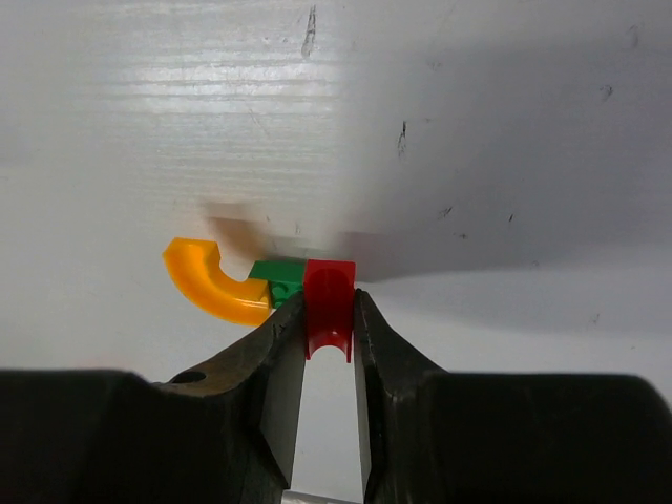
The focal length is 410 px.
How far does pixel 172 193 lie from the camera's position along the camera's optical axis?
144mm

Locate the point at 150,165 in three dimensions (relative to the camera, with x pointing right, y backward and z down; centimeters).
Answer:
(-6.5, -13.7, -2.8)

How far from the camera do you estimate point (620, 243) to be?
0.126 m

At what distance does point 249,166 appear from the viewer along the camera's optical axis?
0.130m

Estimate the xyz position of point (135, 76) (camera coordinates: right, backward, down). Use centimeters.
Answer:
(-5.9, -11.5, -4.9)

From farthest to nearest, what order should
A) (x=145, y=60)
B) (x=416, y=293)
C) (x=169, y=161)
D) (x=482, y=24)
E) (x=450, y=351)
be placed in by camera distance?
(x=450, y=351) → (x=416, y=293) → (x=169, y=161) → (x=145, y=60) → (x=482, y=24)

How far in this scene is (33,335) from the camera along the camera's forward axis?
24.7cm

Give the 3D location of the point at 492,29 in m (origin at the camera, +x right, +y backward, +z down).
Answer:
(0.033, -0.092, -0.049)

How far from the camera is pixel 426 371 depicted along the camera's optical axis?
80 mm

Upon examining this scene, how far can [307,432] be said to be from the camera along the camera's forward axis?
278 mm

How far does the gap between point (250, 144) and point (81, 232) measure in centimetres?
9.6

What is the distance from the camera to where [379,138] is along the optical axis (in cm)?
11.6

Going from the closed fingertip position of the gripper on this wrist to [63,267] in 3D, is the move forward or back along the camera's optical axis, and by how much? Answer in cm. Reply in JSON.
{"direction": "forward", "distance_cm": 4.1}

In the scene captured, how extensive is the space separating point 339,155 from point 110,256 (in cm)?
11.8

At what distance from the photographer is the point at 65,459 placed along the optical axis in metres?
0.030

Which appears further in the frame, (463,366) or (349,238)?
(463,366)

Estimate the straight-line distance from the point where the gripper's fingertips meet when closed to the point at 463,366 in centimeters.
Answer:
8.0

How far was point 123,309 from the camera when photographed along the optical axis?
0.207m

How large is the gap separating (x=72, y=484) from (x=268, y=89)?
0.102 meters

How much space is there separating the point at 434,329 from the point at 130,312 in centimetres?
15.0

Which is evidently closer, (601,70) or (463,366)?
(601,70)

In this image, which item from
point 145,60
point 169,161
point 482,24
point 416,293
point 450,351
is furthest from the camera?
point 450,351

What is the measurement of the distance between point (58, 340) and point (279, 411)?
231 mm

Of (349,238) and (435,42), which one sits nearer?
(435,42)

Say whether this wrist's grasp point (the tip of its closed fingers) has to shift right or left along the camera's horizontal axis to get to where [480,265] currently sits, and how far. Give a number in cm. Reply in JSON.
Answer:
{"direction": "right", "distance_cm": 5.2}

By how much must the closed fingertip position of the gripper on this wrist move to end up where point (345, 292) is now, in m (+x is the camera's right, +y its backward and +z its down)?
(0.006, 0.017, -0.005)

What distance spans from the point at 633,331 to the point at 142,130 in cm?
18.6
